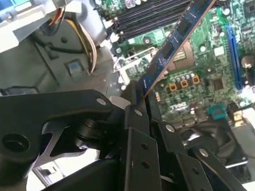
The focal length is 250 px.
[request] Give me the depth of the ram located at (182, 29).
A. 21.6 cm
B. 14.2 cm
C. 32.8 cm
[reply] B.
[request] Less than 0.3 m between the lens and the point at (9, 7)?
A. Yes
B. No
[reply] A.
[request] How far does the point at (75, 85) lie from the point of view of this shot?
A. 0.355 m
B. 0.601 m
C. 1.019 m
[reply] A.
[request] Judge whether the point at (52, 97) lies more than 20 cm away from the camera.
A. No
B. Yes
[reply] A.
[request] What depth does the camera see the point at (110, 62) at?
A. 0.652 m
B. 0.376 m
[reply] B.
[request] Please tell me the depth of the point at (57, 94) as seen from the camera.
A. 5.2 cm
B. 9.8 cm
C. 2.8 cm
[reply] B.
